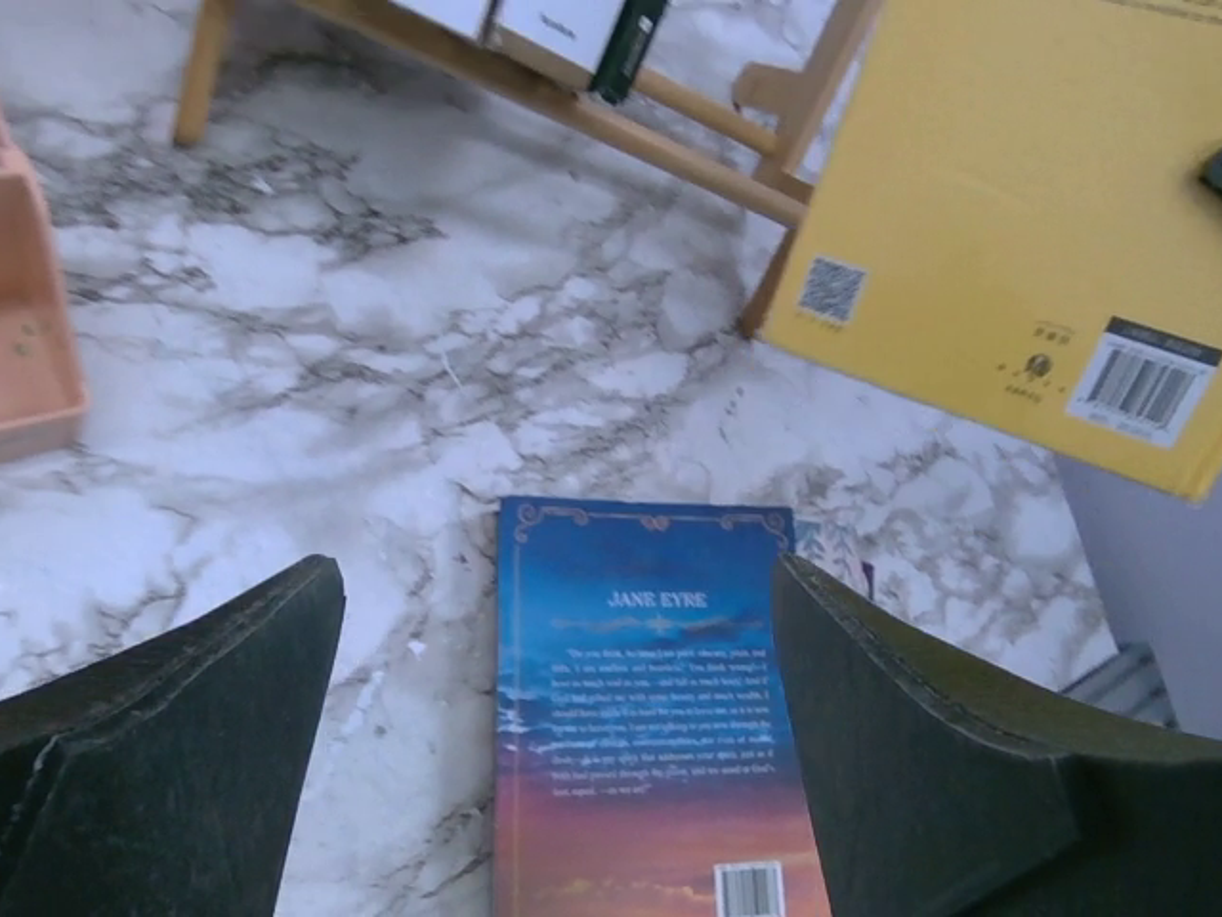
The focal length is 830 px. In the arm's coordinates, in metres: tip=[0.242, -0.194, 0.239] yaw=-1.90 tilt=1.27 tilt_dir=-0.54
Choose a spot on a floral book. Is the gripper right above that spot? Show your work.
Floral book: at (650, 797)
Where the gripper would land: (253, 676)
Gap right in the picture ≈ 0.156 m
Gap up in the picture ≈ -0.048 m
Picture right, in the arm's axes = (cos(yaw), sin(yaw)) = (cos(-1.90), sin(-1.90)) = (-0.323, -0.946)
Picture up, in the arm's axes = (-sin(yaw), cos(yaw)) = (0.946, -0.323)
Move = gap right × picture right + gap up × picture up = 0.156 × (-0.323, -0.946) + (-0.048) × (0.946, -0.323) = (-0.096, -0.132) m
Target = tip + move = (0.242, -0.194) + (-0.096, -0.132) = (0.146, -0.326) m
Length of the move = √((-0.096)² + (-0.132)²) = 0.163 m
Lined up (within 0.02 m)? 0.163 ≥ 0.02, so no
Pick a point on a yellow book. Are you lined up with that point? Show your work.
Yellow book: at (1028, 277)
Where the gripper would land: (253, 676)
Gap right in the picture ≈ 0.162 m
Gap up in the picture ≈ 0.108 m
Picture right, in the arm's axes = (cos(yaw), sin(yaw)) = (cos(-1.90), sin(-1.90)) = (-0.323, -0.946)
Picture up, in the arm's axes = (-sin(yaw), cos(yaw)) = (0.946, -0.323)
Move = gap right × picture right + gap up × picture up = 0.162 × (-0.323, -0.946) + 0.108 × (0.946, -0.323) = (0.050, -0.188) m
Target = tip + move = (0.242, -0.194) + (0.050, -0.188) = (0.292, -0.382) m
Length of the move = √(0.050² + (-0.188)²) = 0.195 m
Lined up (within 0.02 m)? 0.195 ≥ 0.02, so no
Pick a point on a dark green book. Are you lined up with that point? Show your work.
Dark green book: at (629, 42)
Where the gripper would land: (253, 676)
Gap right in the picture ≈ 0.075 m
Gap up in the picture ≈ 0.231 m
Picture right, in the arm's axes = (cos(yaw), sin(yaw)) = (cos(-1.90), sin(-1.90)) = (-0.323, -0.946)
Picture up, in the arm's axes = (-sin(yaw), cos(yaw)) = (0.946, -0.323)
Move = gap right × picture right + gap up × picture up = 0.075 × (-0.323, -0.946) + 0.231 × (0.946, -0.323) = (0.194, -0.146) m
Target = tip + move = (0.242, -0.194) + (0.194, -0.146) = (0.436, -0.340) m
Length of the move = √(0.194² + (-0.146)²) = 0.243 m
Lined up (within 0.02 m)? 0.243 ≥ 0.02, so no
